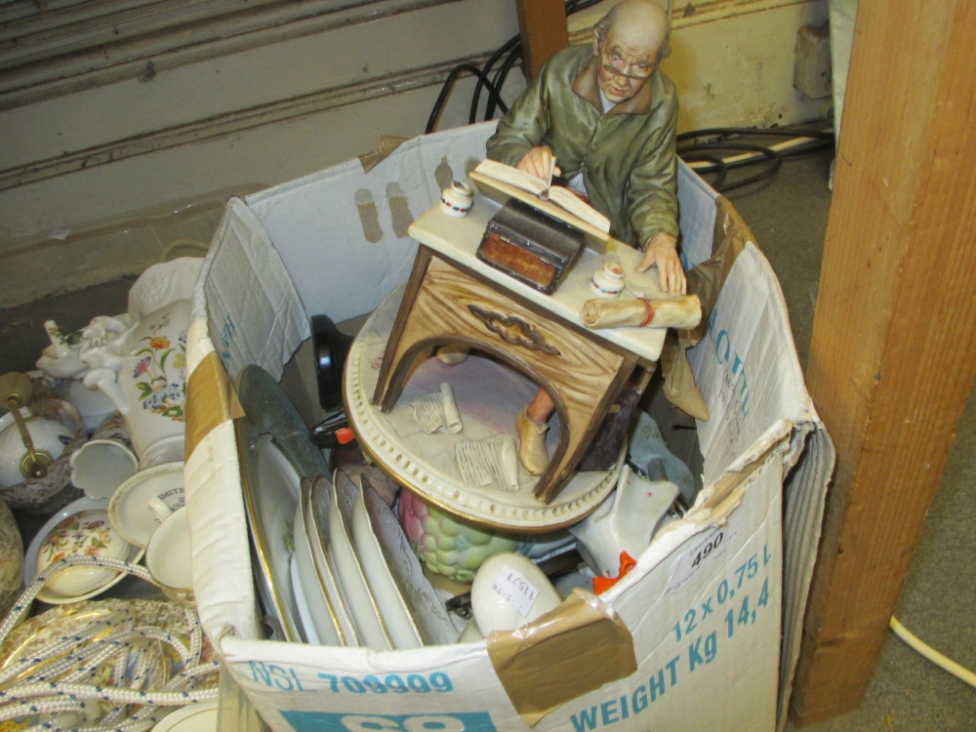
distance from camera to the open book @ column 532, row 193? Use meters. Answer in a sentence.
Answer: Along the camera's viewing axis, the open book @ column 532, row 193 is 0.686 m out.
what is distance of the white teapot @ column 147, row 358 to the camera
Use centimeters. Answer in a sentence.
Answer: Along the camera's viewing axis, the white teapot @ column 147, row 358 is 93.2 cm out.
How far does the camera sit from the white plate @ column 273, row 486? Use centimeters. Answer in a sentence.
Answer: The z-distance from the camera to the white plate @ column 273, row 486 is 79.9 cm.
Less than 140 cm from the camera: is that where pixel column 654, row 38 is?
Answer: yes
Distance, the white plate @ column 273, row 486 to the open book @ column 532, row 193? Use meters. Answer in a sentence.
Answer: The direct distance between the white plate @ column 273, row 486 and the open book @ column 532, row 193 works out to 0.291 m.
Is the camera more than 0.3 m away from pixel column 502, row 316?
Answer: yes
